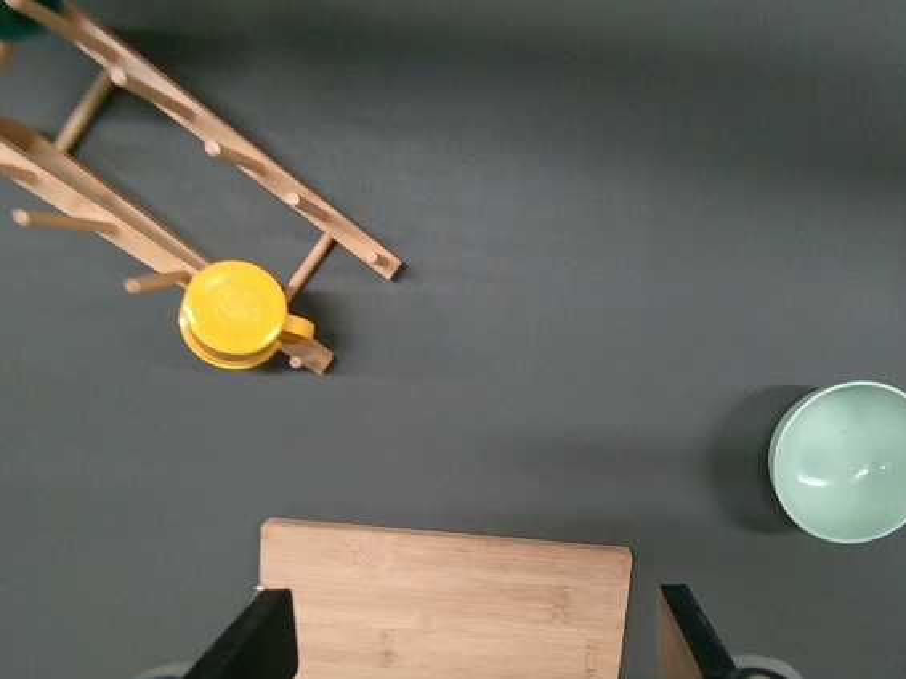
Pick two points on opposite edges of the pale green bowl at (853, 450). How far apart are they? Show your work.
True span: about 13.2 cm
Edges: (853, 382), (853, 541)
Span in the image = 541 - 382 = 159 px
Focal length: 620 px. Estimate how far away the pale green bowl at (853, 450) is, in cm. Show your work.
Depth = focal length * true span / span in the image = 620 * 13.2 / 159 = 51.5 cm
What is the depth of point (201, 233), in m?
0.524
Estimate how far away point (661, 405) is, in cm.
54.6
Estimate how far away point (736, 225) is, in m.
0.524
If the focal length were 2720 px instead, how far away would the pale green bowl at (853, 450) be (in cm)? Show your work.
Depth = focal length * true span / span in the image = 2720 * 13.2 / 159 = 225.8 cm
